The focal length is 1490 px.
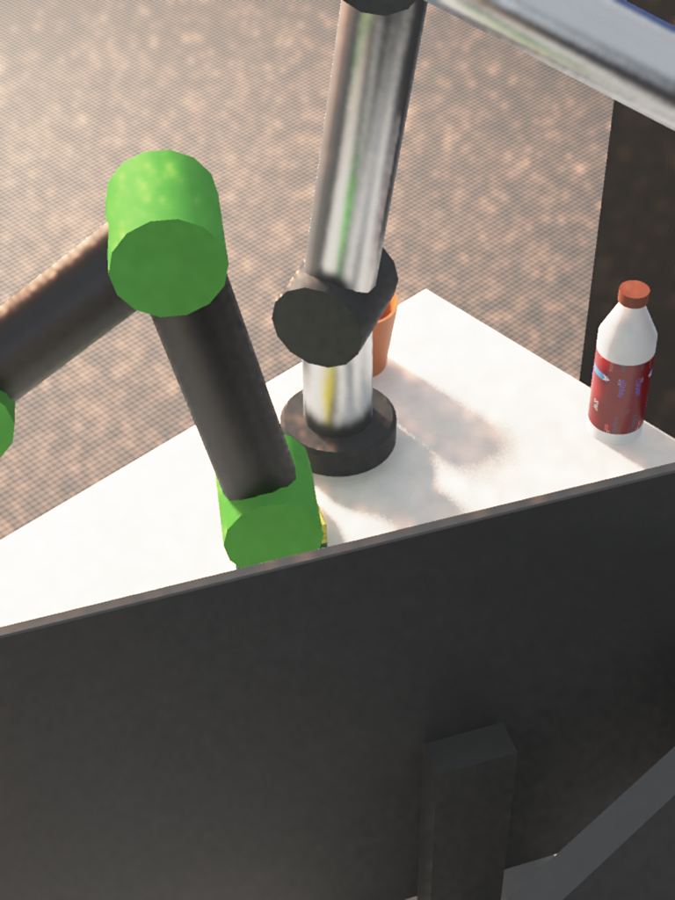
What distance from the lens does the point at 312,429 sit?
1551 mm

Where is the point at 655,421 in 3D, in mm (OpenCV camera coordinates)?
(452, -41, 2121)

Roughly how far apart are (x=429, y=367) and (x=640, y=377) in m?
0.260

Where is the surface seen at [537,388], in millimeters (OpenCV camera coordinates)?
(221, -68, 1648)

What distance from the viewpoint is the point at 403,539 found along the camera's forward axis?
826 millimetres

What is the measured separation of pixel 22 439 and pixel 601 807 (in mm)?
1629

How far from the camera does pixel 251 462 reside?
1209 mm

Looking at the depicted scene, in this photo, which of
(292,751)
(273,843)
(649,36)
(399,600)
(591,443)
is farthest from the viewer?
(591,443)

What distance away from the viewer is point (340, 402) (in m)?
1.509

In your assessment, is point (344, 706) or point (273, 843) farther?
point (273, 843)

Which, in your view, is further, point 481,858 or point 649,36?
point 649,36

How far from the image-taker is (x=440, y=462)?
1563mm

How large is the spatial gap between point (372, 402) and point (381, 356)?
0.107 meters

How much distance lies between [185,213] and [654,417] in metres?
1.222

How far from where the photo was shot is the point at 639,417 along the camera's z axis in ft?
5.124

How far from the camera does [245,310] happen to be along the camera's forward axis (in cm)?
277.4

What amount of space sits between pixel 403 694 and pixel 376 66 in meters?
0.567

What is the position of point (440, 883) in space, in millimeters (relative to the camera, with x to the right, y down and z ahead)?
(72, 300, 1032)

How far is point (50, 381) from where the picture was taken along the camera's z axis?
2.630 meters

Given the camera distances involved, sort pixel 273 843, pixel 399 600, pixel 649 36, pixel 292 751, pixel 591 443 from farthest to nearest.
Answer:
pixel 591 443
pixel 649 36
pixel 273 843
pixel 292 751
pixel 399 600

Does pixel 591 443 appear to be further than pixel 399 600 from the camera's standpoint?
Yes

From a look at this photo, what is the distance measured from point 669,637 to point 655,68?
465 mm

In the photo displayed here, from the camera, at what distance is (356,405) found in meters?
1.520
